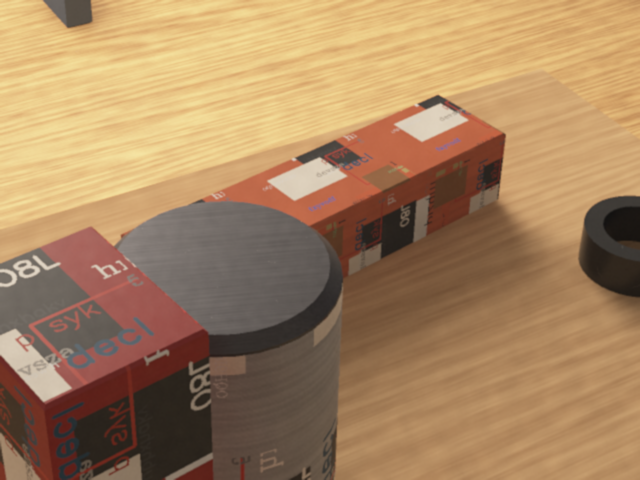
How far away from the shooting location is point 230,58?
7.746 feet

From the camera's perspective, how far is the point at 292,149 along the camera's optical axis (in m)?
0.68

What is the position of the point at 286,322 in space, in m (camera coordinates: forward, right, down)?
(0.403, -0.010, 0.024)

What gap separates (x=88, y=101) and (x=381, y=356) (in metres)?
1.75

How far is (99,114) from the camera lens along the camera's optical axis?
220.9cm

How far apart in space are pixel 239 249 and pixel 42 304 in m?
0.15

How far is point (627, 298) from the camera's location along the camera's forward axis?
590 mm

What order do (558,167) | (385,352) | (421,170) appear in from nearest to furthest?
(385,352)
(421,170)
(558,167)

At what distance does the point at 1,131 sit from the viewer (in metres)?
2.16

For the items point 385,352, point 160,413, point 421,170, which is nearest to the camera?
point 160,413

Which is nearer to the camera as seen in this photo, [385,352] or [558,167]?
[385,352]

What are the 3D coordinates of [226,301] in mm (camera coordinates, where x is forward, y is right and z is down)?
(409, -27, 18)

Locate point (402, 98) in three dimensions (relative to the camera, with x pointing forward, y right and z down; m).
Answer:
(2.269, 0.134, -0.230)

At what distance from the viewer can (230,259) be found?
42.6 centimetres

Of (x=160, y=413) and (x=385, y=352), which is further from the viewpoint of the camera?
(x=385, y=352)

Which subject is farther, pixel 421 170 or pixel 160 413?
pixel 421 170

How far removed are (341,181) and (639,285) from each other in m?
0.13

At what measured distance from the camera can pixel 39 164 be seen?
2.09 meters

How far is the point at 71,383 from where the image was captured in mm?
268

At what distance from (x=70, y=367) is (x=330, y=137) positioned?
0.42 metres

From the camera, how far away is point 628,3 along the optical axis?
8.384 ft

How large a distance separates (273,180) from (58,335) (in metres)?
0.32

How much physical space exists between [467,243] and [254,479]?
8.64 inches
